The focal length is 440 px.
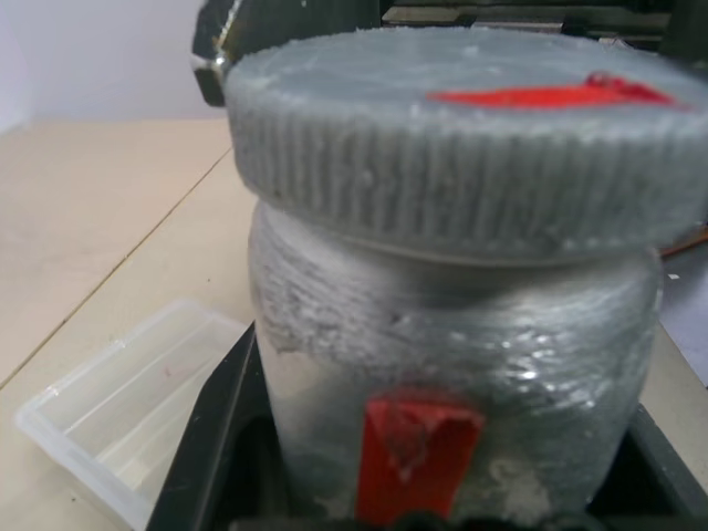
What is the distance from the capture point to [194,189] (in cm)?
43.4

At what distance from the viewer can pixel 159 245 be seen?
0.35m

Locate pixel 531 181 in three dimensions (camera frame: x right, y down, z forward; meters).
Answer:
(0.018, -0.009, 0.044)

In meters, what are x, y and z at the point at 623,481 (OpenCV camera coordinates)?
(0.039, 0.032, 0.063)

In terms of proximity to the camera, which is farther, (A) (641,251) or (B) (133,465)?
(B) (133,465)

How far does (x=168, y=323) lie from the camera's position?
254 mm

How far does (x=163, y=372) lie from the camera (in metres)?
0.23

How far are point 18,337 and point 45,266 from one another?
0.09 m

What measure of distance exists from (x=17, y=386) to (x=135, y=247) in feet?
0.46

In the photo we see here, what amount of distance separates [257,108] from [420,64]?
25 millimetres

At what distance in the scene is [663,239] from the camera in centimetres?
4.8

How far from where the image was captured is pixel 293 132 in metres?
0.05

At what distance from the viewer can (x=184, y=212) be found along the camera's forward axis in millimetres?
397

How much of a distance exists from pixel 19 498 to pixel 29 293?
17.2 cm

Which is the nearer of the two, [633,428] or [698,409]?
[633,428]

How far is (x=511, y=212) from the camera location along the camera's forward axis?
46 millimetres

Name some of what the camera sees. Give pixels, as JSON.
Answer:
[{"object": "jar", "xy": [454, 366]}, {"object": "clear box", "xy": [122, 408]}]

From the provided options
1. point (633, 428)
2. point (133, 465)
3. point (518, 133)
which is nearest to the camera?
point (518, 133)
